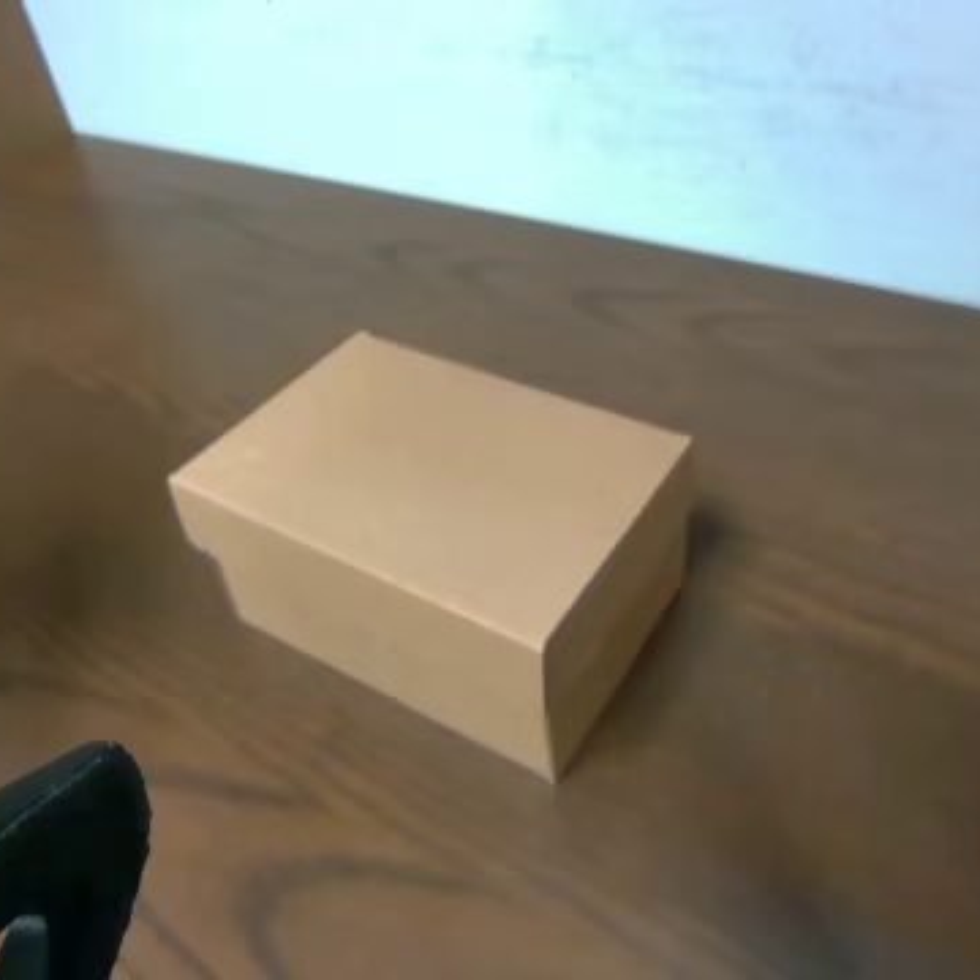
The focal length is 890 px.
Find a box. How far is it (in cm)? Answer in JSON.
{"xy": [436, 513], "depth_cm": 36.6}
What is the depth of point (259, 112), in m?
0.897
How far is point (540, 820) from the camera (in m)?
0.374
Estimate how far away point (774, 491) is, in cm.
51.7
